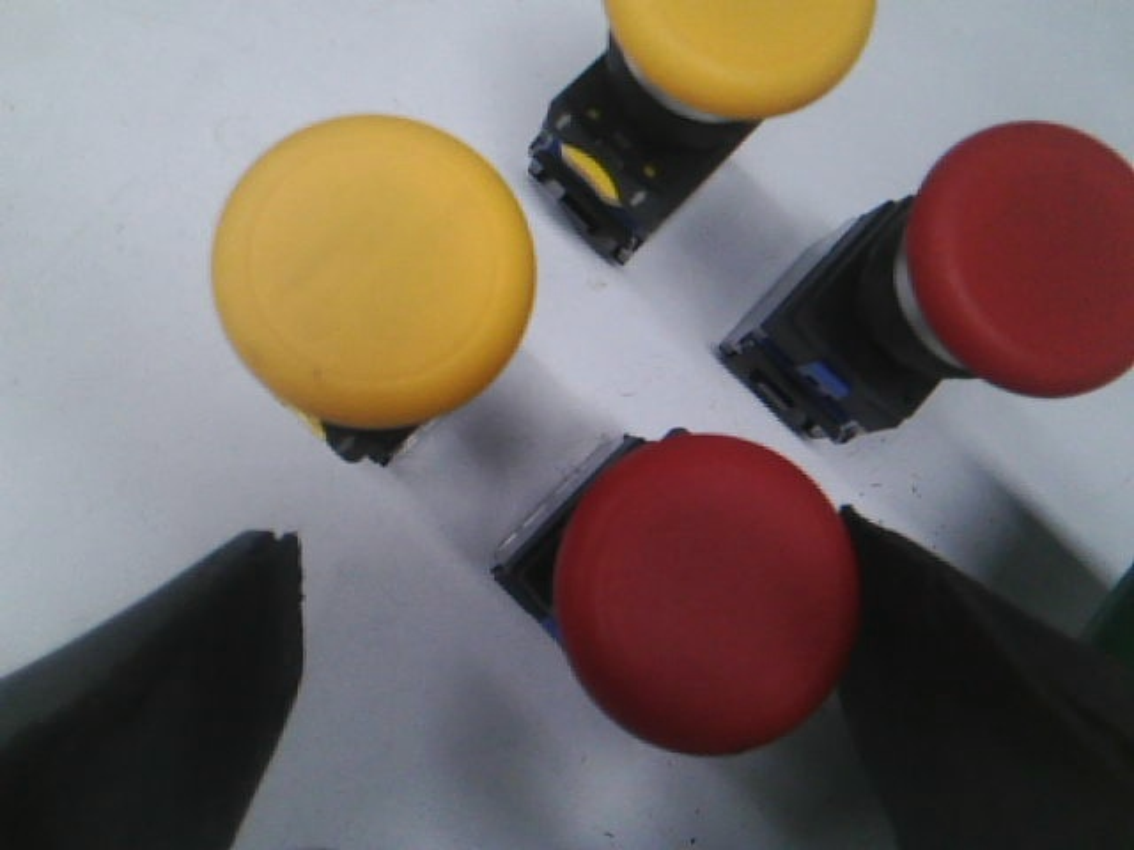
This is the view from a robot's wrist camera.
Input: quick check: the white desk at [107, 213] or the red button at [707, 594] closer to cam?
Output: The red button.
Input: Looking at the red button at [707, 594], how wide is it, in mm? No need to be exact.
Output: Approx. 38 millimetres.
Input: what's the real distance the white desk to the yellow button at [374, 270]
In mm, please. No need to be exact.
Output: Approx. 99 millimetres.
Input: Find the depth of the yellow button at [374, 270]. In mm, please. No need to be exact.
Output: Approx. 102 millimetres.
